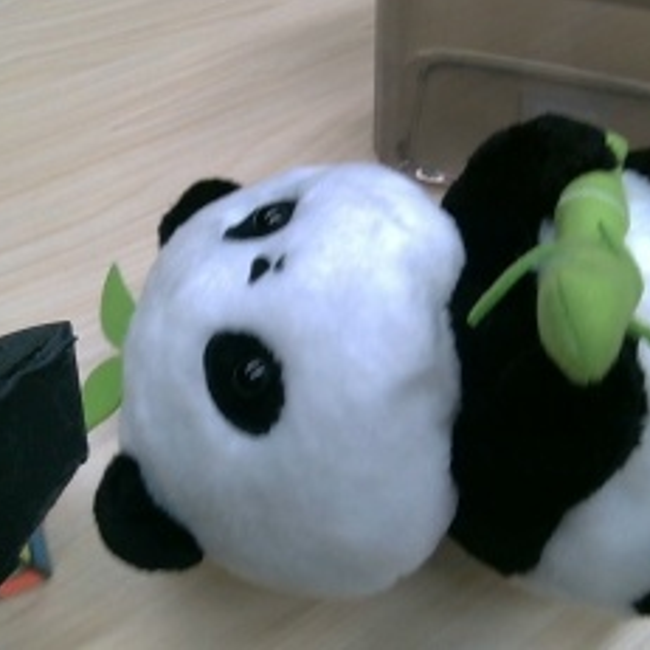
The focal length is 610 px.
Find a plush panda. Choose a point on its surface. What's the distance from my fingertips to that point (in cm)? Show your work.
Where the fingertips would meet: at (378, 353), depth ≈ 11.4 cm
Plush panda: at (279, 474), depth ≈ 14.6 cm
Forward = object depth - fingertip depth = 14.6 - 11.4 = 3.2 cm
Right of the fingertips ≈ -2.1 cm
Down from the fingertips ≈ 3.1 cm
Distance = sqrt(forward^2 + right^2 + down^2) = sqrt(3.2^2 + (-2.1)^2 + 3.1^2) = 4.9 cm
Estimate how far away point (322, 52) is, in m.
0.389
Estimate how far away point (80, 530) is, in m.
0.222
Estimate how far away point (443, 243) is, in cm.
16.3
